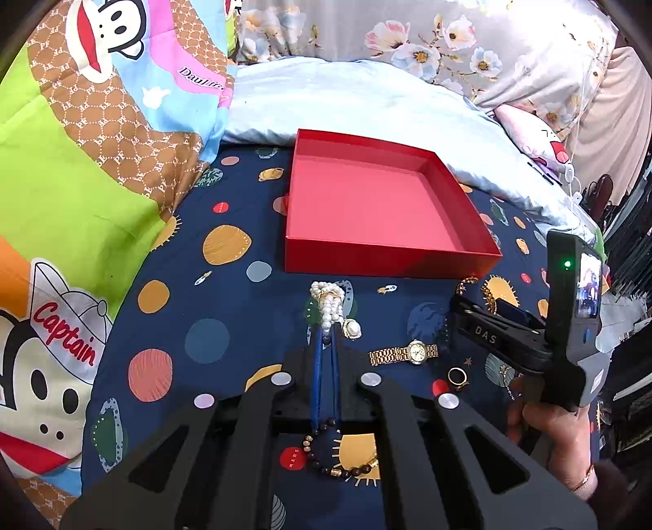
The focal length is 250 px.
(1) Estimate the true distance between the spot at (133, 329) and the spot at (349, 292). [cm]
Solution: Approx. 21.0 cm.
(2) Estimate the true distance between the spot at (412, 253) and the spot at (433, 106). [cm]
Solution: Approx. 81.0 cm.
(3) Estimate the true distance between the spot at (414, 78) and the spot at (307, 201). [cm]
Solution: Approx. 100.4 cm.
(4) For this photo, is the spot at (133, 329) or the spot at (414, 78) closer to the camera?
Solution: The spot at (133, 329).
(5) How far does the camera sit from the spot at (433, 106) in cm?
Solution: Approx. 71.5 cm.
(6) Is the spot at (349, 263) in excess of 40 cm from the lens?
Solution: No.
